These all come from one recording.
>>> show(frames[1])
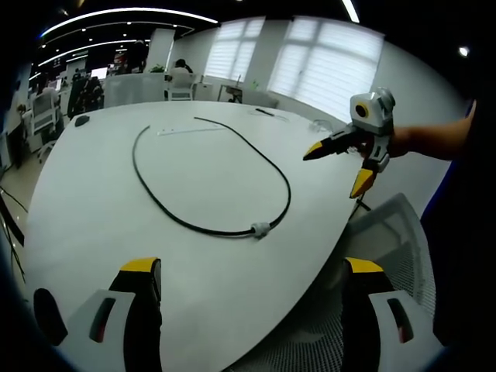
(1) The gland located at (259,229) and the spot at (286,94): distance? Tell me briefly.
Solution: 303.0cm or so.
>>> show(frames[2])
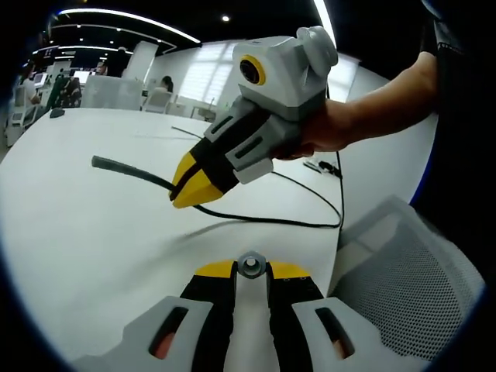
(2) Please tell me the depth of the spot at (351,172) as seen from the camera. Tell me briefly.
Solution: I'd estimate 205.3cm.
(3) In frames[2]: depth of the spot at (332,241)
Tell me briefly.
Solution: It's about 30.7cm away.
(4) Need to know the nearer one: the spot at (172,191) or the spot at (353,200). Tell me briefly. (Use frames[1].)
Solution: The closer one is the spot at (172,191).
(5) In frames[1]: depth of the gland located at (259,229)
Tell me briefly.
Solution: Approximately 26.9cm.
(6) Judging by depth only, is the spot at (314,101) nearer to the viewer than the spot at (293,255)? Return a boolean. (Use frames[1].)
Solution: false
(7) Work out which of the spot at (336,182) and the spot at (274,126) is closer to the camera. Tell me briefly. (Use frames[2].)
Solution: The spot at (274,126), I think.
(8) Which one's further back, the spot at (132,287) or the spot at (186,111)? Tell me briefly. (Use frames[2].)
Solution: The spot at (186,111) is farther.
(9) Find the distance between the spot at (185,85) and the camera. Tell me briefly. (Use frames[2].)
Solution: About 397.1cm.
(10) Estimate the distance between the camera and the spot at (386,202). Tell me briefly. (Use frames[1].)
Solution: Looks like 28.5cm.
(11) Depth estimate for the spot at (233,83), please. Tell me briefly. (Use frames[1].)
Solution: 341.8cm from the camera.
